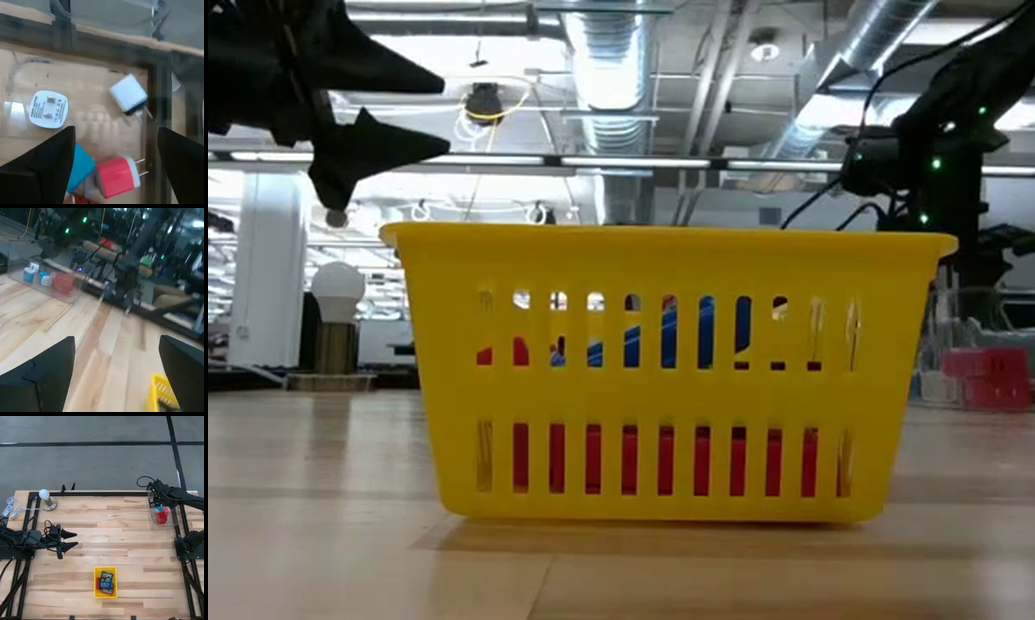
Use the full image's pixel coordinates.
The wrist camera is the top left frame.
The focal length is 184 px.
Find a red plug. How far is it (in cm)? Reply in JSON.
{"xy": [118, 175], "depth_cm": 15.8}
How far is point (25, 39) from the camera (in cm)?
18.3
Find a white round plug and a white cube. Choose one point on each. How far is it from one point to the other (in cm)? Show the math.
White round plug: pixel (47, 109), depth: about 14.5 cm
White cube: pixel (129, 93), depth: about 20.1 cm
Offset across the image: about 7.5 cm
Depth offset = 20.1 - 14.5 = 5.6 cm
Distance = sqrt(offset across the image^2 + depth offset^2) = sqrt(7.5^2 + 5.6^2) = 9.4 cm
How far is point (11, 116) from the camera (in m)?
0.17
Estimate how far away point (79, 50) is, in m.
0.20
